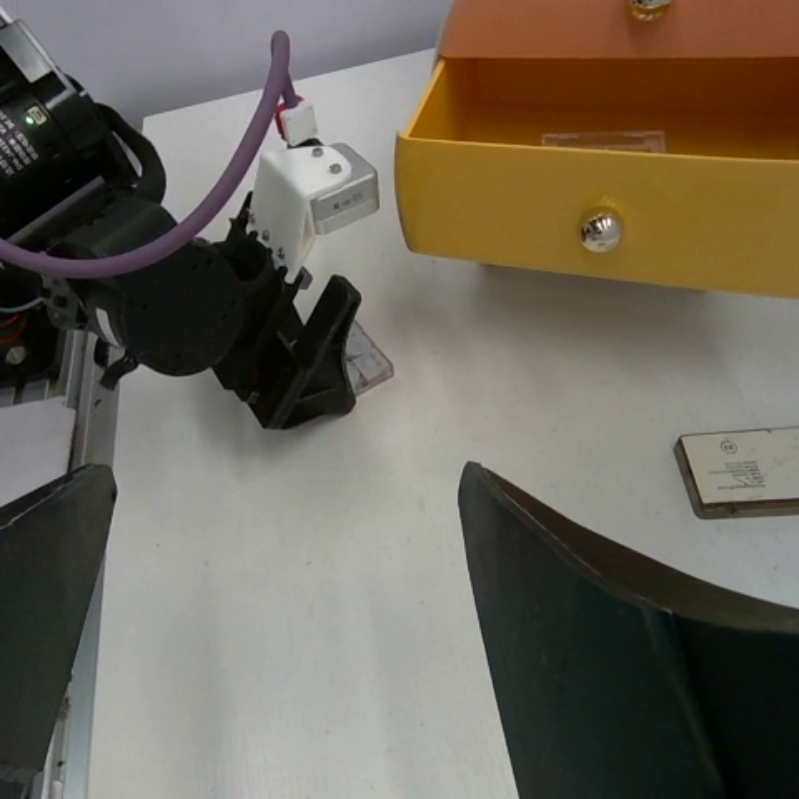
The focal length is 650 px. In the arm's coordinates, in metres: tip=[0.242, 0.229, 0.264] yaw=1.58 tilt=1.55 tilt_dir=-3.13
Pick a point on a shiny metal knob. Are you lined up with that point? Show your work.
Shiny metal knob: pixel (596, 230)
Where the gripper would land if it went straight down: (372, 724)
Gap right in the picture ~ 0.135 m
Gap up in the picture ~ 0.194 m
Picture right, in the arm's axes = (cos(yaw), sin(yaw)) = (cos(1.58), sin(1.58)) = (-0.009, 1.000)
Picture up, in the arm's axes = (-sin(yaw), cos(yaw)) = (-1.000, -0.009)
Move = gap right * picture right + gap up * picture up = 0.135 * (-0.009, 1.000) + 0.194 * (-1.000, -0.009) = (-0.195, 0.133) m
Goal = tip + move = (0.242, 0.229) + (-0.195, 0.133) = (0.047, 0.362) m
Length of the move = sqrt((-0.195)**2 + 0.133**2) = 0.236 m
Lined up (within 0.02 m)? 0.236 >= 0.02, so no
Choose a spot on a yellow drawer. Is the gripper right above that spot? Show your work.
Yellow drawer: pixel (496, 208)
Where the gripper would land if it went straight down: (372, 724)
Gap right in the picture ~ 0.090 m
Gap up in the picture ~ 0.224 m
Picture right, in the arm's axes = (cos(yaw), sin(yaw)) = (cos(1.58), sin(1.58)) = (-0.009, 1.000)
Picture up, in the arm's axes = (-sin(yaw), cos(yaw)) = (-1.000, -0.009)
Move = gap right * picture right + gap up * picture up = 0.090 * (-0.009, 1.000) + 0.224 * (-1.000, -0.009) = (-0.225, 0.088) m
Goal = tip + move = (0.242, 0.229) + (-0.225, 0.088) = (0.017, 0.317) m
Length of the move = sqrt((-0.225)**2 + 0.088**2) = 0.242 m
Lined up (within 0.02 m)? 0.242 >= 0.02, so no
